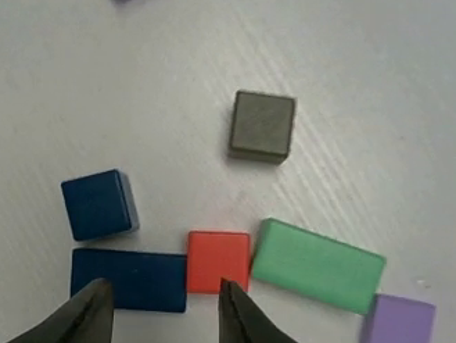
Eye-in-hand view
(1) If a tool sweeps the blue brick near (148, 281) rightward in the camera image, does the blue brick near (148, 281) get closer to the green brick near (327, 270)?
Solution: Yes.
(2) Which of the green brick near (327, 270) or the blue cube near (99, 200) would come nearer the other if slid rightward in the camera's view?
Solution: The blue cube.
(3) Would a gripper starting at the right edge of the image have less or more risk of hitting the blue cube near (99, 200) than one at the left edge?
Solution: Less.
